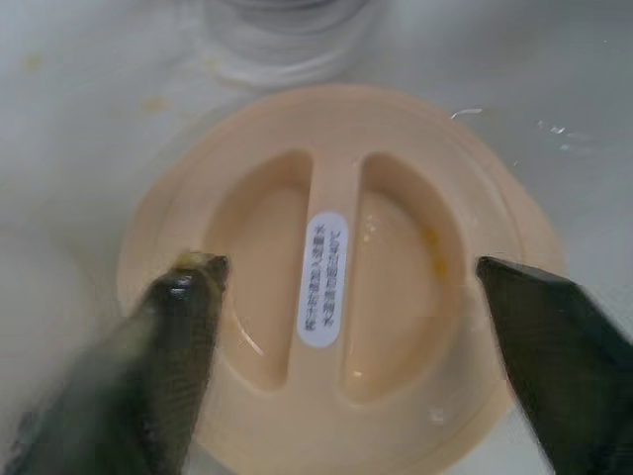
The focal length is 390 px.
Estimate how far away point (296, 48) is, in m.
0.166
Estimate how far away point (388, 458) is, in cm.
10.2
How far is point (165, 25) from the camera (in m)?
0.178
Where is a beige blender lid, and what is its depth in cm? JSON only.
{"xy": [336, 277], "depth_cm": 10.8}
